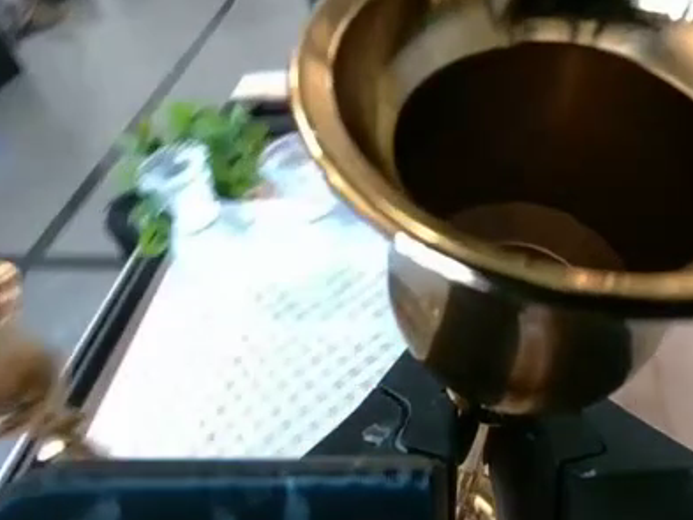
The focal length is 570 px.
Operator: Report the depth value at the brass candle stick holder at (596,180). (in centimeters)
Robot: 8.6 centimeters
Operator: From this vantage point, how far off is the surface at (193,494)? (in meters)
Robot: 0.036 meters
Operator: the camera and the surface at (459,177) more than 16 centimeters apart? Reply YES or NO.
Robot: NO
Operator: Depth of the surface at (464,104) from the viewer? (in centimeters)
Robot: 8.6 centimeters
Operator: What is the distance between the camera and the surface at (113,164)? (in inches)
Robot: 106.4 inches
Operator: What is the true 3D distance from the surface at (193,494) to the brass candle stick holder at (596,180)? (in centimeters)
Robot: 7.5 centimeters
